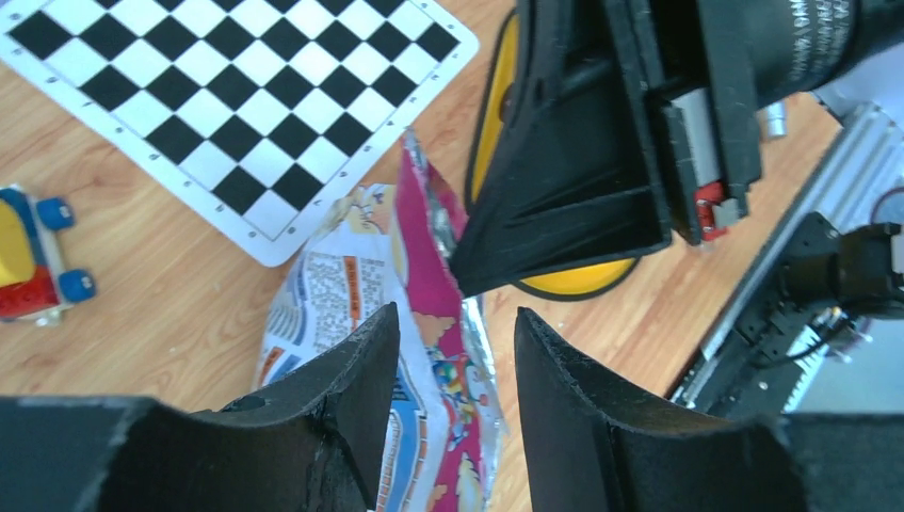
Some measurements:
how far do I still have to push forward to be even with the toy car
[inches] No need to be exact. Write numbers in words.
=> five inches
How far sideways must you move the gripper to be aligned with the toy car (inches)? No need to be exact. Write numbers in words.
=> thirteen inches to the left
